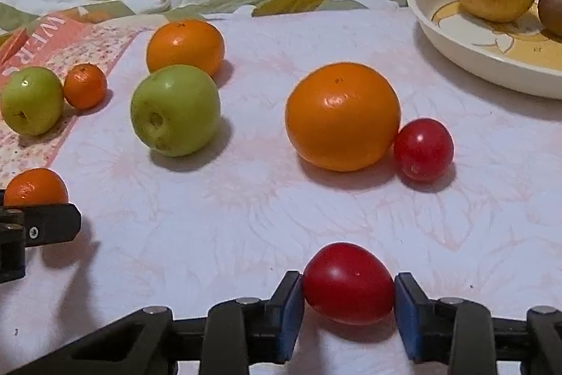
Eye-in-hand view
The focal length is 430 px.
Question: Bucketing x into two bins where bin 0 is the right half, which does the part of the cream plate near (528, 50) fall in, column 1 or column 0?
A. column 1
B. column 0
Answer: B

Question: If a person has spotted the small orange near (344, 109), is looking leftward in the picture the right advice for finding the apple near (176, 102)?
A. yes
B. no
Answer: A

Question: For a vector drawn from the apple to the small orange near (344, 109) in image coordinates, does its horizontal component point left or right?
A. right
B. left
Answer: A

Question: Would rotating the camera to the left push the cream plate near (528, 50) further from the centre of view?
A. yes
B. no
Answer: A

